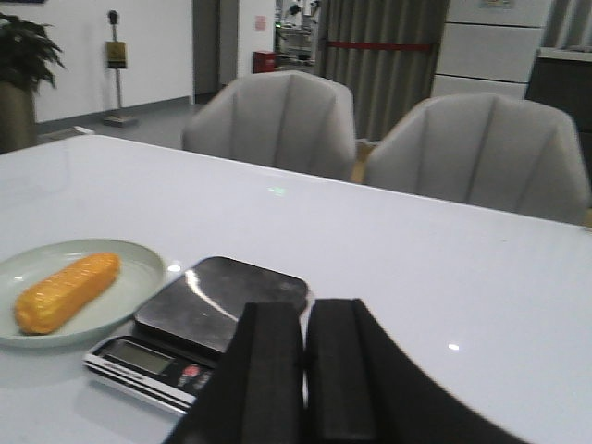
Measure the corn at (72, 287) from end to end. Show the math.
True size ≈ 12.5 cm
Edges: (18, 324), (119, 257)
Size in pixels = √((119 - 18)² + (324 - 257)²) = 121 px
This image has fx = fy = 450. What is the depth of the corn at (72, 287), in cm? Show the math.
Distance from the camera = focal length · true size / size in pixels = 450 · 12.5 / 121 = 46.5 cm
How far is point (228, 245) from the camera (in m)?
0.65
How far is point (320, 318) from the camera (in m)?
0.10
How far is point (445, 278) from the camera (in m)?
0.60
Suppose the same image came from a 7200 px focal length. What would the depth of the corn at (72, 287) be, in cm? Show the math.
Distance from the camera = focal length · true size / size in pixels = 7200 · 12.5 / 121 = 743.8 cm
